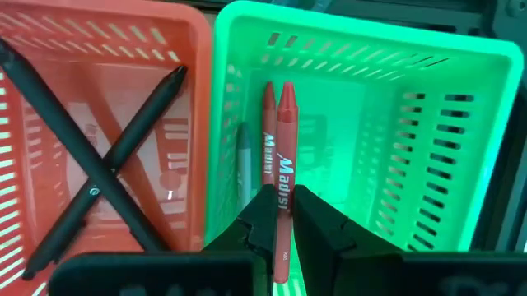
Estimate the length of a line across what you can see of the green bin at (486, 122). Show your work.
True span: about 11.4 cm
Opposite edges: (212, 121), (504, 132)
Apparent span = sqrt((504 - 212)^2 + (132 - 121)^2) = 292 px
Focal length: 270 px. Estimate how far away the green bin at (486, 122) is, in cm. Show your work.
Depth = focal length * true span / apparent span = 270 * 11.4 / 292 = 10.5 cm
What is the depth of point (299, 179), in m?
0.159
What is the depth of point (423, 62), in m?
0.112
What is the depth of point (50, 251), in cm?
14.4
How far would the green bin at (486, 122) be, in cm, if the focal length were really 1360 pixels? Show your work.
Depth = focal length * true span / apparent span = 1360 * 11.4 / 292 = 53.1 cm
